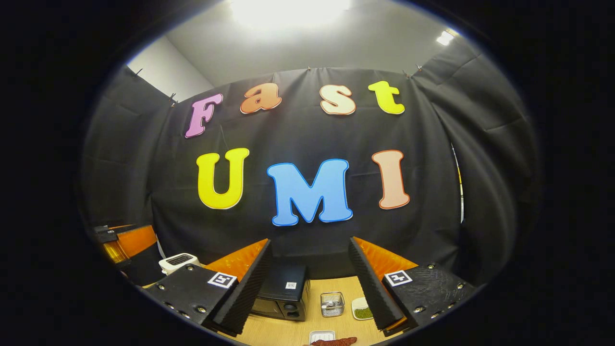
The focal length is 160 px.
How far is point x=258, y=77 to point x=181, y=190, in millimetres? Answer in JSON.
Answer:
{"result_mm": 885}
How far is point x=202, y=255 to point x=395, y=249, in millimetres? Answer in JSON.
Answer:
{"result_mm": 994}
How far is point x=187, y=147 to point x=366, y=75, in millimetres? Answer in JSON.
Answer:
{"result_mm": 1163}
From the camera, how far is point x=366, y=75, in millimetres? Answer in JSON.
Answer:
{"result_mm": 684}
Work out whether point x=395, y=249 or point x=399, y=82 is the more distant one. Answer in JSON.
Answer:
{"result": "point x=399, y=82"}
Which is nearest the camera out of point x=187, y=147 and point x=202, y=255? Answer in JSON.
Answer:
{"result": "point x=202, y=255"}
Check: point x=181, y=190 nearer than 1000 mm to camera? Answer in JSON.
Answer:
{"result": true}
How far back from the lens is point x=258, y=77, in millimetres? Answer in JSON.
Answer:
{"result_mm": 736}
